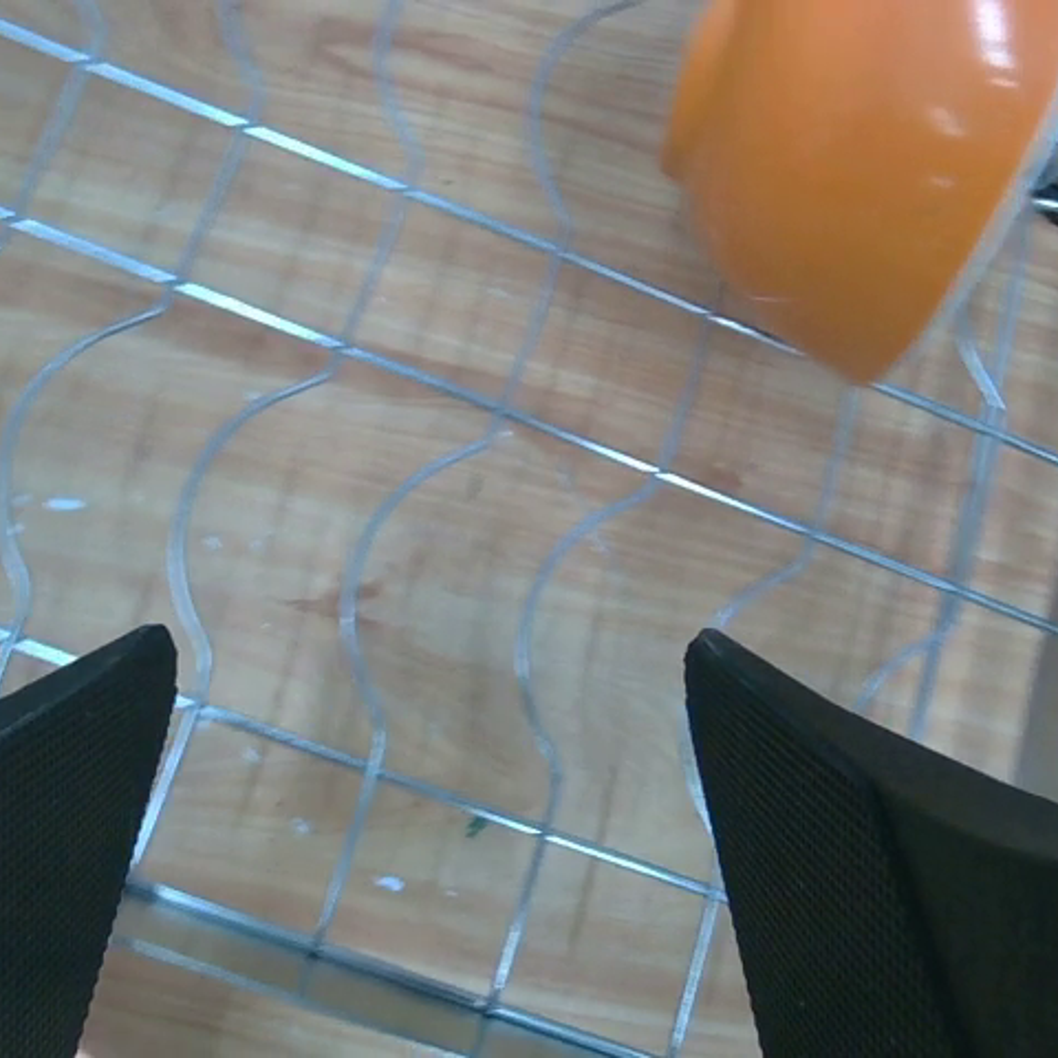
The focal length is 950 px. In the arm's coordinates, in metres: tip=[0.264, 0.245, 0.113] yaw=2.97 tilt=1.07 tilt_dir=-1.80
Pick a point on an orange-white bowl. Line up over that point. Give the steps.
Orange-white bowl: pixel (867, 115)
Spot straight below the gripper: (401, 676)
Offset right in the picture: about 0.068 m
Offset up in the picture: about 0.083 m
Picture right, in the arm's axes = (cos(yaw), sin(yaw)) = (cos(2.97), sin(2.97)) = (-0.985, 0.171)
Picture up, in the arm's axes = (-sin(yaw), cos(yaw)) = (-0.171, -0.985)
Move = offset right * picture right + offset up * picture up = 0.068 * (-0.985, 0.171) + 0.083 * (-0.171, -0.985) = (-0.081, -0.070) m
Goal = tip + move = (0.264, 0.245) + (-0.081, -0.070) = (0.183, 0.175) m
Distance to move = sqrt((-0.081)^2 + (-0.070)^2) = 0.107 m
Lined up to begin with (within 0.02 m)? 0.107 >= 0.02, so no
